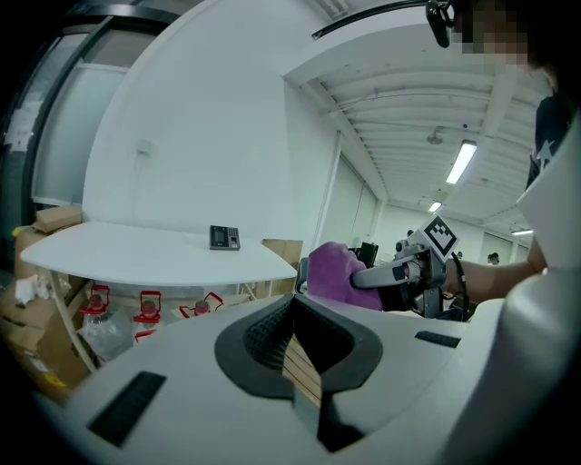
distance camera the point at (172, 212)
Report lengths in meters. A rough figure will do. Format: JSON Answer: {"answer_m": 0.8}
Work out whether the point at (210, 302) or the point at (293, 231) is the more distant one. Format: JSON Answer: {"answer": "point at (293, 231)"}
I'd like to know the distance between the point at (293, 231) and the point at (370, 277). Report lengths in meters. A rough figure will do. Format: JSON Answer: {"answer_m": 1.5}
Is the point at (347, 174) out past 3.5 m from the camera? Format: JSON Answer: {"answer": false}
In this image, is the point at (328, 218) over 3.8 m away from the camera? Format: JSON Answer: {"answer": false}
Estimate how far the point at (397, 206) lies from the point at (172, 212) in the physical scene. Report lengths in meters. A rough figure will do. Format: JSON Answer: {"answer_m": 5.9}
